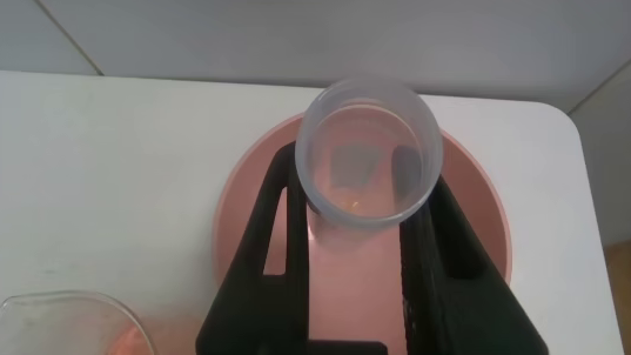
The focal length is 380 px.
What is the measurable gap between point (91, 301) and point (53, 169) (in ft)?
0.344

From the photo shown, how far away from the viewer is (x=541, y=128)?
0.962 feet

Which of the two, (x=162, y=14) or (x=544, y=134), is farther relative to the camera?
(x=544, y=134)

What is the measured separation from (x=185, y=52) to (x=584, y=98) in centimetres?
31.9

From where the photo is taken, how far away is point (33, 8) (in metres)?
0.248

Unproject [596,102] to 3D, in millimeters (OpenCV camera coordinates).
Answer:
(234, -62, 312)

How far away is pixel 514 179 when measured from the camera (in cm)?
27.8

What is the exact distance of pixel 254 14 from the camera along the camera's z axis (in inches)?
9.47

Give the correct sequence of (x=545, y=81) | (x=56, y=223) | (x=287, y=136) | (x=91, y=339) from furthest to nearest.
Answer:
(x=545, y=81)
(x=56, y=223)
(x=91, y=339)
(x=287, y=136)

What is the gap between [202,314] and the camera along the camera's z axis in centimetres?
24.6

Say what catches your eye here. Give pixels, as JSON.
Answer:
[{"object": "bowl", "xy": [475, 211]}, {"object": "tube", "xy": [370, 151]}]

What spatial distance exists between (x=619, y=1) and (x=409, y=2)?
12.2 cm

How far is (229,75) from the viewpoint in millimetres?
303

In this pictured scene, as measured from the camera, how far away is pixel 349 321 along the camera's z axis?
0.236m

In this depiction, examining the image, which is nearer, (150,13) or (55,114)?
(150,13)

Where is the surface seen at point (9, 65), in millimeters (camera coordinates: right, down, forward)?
(-248, -91, 308)

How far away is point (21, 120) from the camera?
0.300m

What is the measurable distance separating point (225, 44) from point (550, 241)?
0.870 feet
